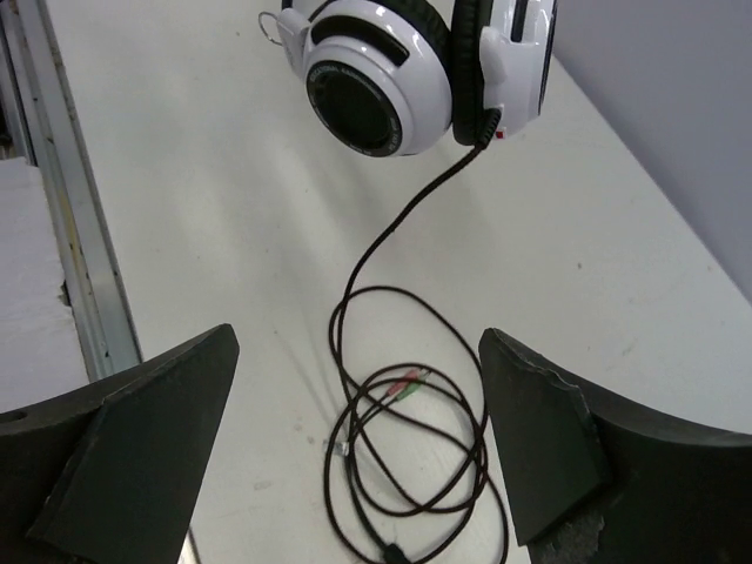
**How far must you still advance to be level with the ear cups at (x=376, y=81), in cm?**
About 15.1 cm along the axis.

